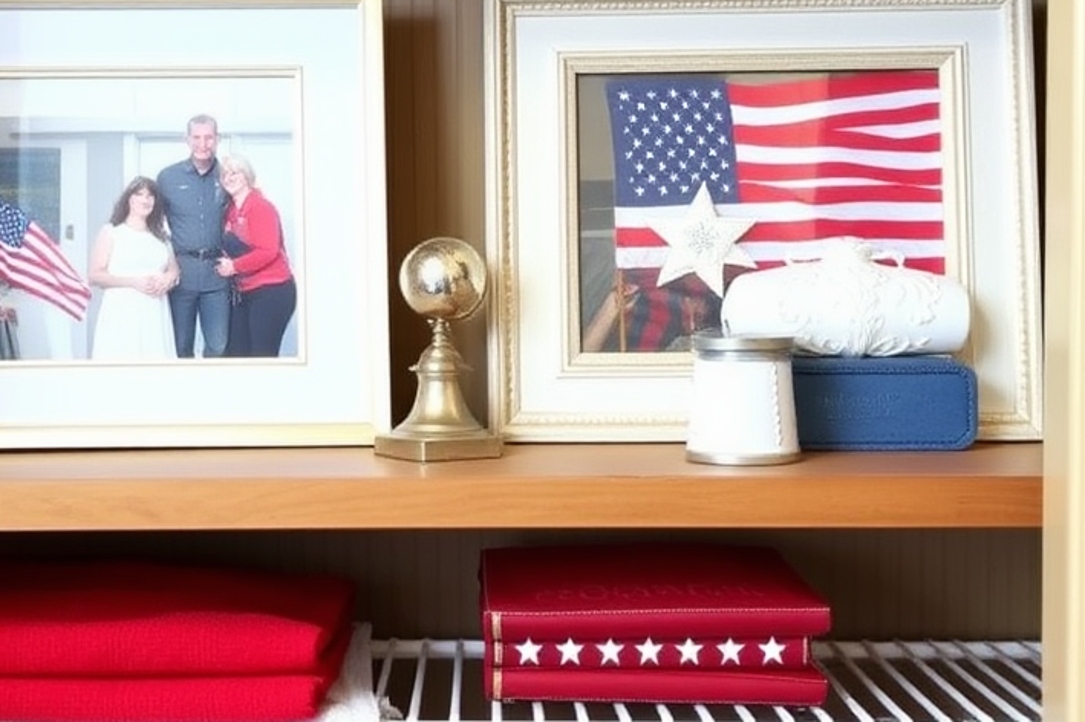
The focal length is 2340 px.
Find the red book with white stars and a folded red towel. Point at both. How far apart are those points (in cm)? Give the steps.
Red book with white stars: at (649, 623), depth ≈ 154.2 cm
Folded red towel: at (104, 620), depth ≈ 152.8 cm
Difference across the image ≈ 35.6 cm
Depth difference = 154.2 - 152.8 = 1.4 cm
Total distance = √(difference across the image² + depth difference²) = √(35.6² + 1.4²) = 35.6 cm
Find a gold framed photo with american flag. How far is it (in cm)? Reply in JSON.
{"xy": [81, 217], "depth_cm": 161.7}
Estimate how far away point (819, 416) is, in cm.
157.3
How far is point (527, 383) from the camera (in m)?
1.640
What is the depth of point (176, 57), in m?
1.617
